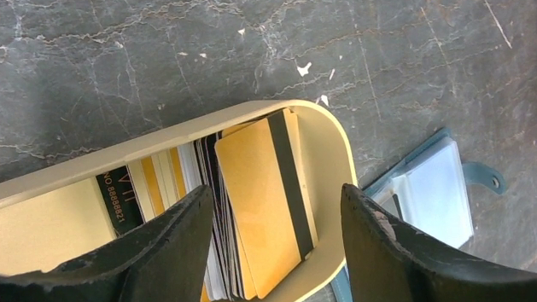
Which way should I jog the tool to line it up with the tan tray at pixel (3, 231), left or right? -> left
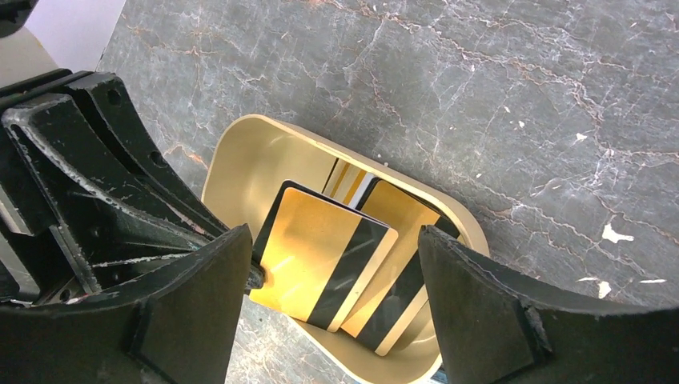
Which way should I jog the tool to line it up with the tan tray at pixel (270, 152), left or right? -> left
